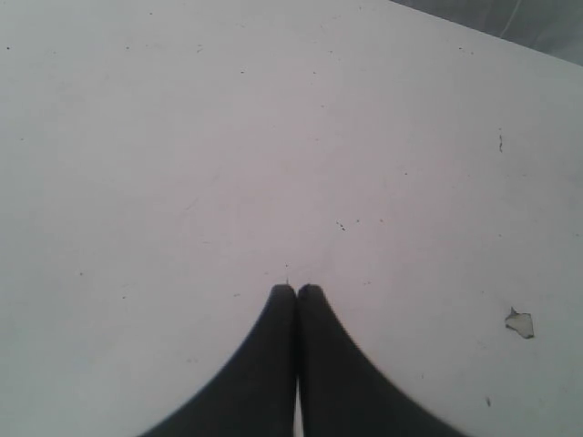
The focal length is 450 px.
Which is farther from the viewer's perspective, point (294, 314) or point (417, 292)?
point (417, 292)

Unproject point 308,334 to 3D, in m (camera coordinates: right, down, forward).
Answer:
(0.004, 0.027, 0.090)

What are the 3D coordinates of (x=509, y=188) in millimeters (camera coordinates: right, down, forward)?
(203, -9, 417)

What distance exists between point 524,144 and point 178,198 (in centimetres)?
35.6

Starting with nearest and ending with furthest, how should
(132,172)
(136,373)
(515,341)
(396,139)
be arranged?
1. (136,373)
2. (515,341)
3. (132,172)
4. (396,139)

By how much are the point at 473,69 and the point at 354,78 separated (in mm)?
168

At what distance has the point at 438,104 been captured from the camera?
487 mm

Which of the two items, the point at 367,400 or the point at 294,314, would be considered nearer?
the point at 367,400

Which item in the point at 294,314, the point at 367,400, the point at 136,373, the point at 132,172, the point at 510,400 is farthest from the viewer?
the point at 132,172

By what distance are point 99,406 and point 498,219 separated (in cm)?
32.8

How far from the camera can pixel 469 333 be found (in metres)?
0.305

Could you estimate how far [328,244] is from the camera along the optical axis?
331 mm

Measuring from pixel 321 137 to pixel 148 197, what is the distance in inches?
6.54

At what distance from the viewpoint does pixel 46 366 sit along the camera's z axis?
23.9 centimetres

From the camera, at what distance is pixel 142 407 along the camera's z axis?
235mm

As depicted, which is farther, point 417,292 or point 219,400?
point 417,292

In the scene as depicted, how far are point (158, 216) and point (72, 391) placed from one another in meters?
0.123

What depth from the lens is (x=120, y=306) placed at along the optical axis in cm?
26.9

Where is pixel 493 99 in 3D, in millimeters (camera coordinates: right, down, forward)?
(231, -112, 514)

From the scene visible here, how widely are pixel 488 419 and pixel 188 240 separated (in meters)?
0.217

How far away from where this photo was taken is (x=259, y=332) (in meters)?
0.091

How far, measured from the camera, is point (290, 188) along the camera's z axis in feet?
1.187

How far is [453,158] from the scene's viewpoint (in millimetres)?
429
